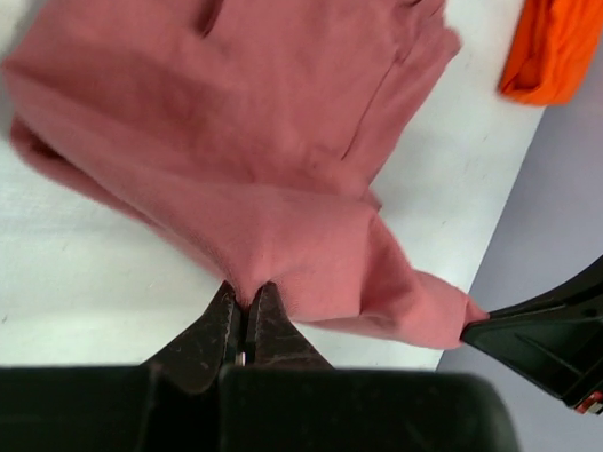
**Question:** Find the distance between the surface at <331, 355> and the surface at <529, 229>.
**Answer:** 422 millimeters

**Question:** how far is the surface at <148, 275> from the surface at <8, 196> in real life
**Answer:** 94 millimeters

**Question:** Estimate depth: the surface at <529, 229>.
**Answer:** 719 millimeters

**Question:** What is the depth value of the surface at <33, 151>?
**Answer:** 190 millimeters

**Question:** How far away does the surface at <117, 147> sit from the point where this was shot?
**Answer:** 207 millimeters

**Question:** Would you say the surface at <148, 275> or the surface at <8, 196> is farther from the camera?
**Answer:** The surface at <148, 275>

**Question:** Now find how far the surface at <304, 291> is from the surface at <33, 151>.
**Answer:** 134 millimeters

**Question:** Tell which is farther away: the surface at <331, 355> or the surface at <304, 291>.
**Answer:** The surface at <331, 355>

